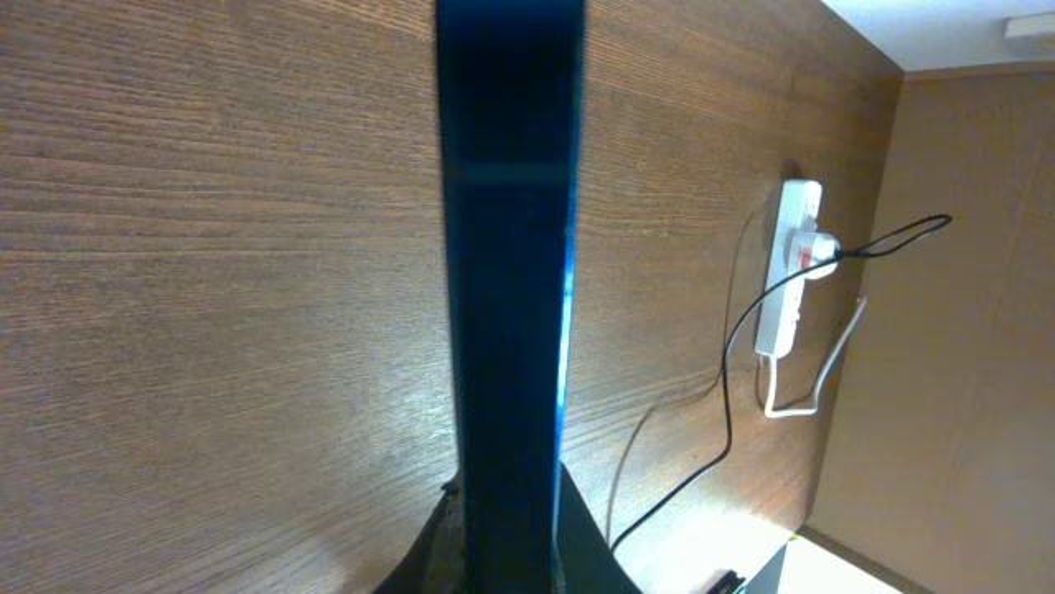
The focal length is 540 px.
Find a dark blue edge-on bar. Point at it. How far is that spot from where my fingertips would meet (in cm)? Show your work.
Where the fingertips would meet: at (522, 487), depth ≈ 9.5 cm
Dark blue edge-on bar: at (506, 42), depth ≈ 4.1 cm
Ahead = object depth - fingertip depth = 4.1 - 9.5 = -5.4 cm
Right of the fingertips ≈ -0.1 cm
Down from the fingertips ≈ -5.3 cm
Total distance = √(ahead² + right² + down²) = √((-5.4)² + (-0.1)² + (-5.3)²) = 7.6 cm
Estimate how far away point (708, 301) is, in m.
0.54
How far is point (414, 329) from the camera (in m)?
0.30
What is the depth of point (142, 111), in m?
0.20
